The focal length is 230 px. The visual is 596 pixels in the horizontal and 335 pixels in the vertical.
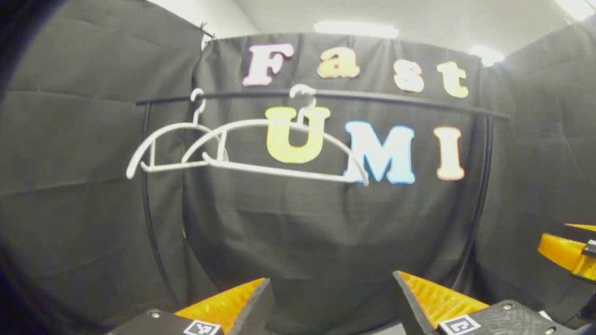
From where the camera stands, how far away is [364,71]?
3.302 ft

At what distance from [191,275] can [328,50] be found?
162.2 cm

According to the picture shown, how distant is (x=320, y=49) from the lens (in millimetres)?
1099

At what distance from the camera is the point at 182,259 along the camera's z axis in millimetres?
1038

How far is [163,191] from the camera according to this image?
3.328ft

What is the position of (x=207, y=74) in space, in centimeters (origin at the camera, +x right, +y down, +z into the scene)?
(-55.0, -61.5, 115.5)

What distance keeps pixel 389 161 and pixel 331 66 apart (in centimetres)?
64.8

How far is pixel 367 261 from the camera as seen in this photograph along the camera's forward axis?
88.7cm

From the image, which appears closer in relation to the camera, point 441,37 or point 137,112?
point 137,112

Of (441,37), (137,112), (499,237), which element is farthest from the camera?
(441,37)

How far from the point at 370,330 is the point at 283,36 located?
2.03 metres

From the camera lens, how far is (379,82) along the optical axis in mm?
965

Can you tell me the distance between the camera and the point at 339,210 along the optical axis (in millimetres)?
938

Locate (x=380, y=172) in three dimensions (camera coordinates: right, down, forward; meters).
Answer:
(0.368, 0.024, 0.966)

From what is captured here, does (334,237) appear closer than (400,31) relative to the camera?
Yes

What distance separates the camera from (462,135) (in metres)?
0.88

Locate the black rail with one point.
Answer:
(366, 95)

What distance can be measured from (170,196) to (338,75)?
1139 millimetres
